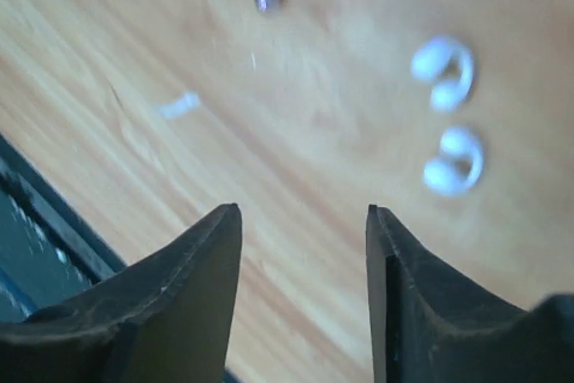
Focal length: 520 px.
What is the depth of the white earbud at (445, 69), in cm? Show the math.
Actual size ≈ 2.9 cm
Edges: (429, 41), (463, 100)
Size in pixels = √((463 - 429)² + (100 - 41)²) = 68 px
Depth = focal length · actual size / size in pixels = 520 · 2.9 / 68 = 22.2 cm
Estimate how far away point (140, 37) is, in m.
0.28
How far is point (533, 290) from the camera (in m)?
0.23
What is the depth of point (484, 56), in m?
0.22
